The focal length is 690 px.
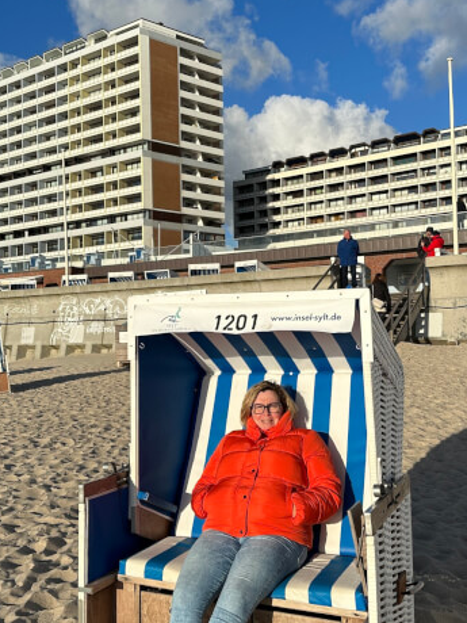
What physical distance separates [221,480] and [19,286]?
97.6 ft

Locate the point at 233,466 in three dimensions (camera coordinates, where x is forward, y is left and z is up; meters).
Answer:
(3.48, 0.00, -0.77)

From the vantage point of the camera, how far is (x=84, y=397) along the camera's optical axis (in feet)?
41.2

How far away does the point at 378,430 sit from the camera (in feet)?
10.7

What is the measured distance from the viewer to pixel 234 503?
333 cm

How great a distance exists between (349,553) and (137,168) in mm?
71548

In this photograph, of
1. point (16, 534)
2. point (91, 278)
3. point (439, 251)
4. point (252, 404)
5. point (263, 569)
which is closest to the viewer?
point (263, 569)

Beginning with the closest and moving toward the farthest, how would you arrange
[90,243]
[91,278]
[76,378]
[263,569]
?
[263,569]
[76,378]
[91,278]
[90,243]

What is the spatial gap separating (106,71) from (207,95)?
38.5 feet

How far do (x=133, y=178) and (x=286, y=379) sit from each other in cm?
7153

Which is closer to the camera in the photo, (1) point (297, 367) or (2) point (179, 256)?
(1) point (297, 367)

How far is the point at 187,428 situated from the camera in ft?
13.4

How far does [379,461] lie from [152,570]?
45.3 inches

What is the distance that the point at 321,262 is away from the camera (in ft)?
98.1

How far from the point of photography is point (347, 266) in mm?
15856

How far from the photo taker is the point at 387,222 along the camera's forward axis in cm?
2728

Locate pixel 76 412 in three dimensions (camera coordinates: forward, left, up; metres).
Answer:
(10.82, 2.46, -1.58)

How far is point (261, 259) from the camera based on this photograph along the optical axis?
95.2ft

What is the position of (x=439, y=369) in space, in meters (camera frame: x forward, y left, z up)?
(13.78, -4.03, -1.13)

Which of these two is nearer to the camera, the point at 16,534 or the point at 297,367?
the point at 297,367

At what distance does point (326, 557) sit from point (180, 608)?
2.73 ft

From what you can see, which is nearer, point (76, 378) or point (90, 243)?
point (76, 378)

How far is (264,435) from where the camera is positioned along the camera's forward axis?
3623mm
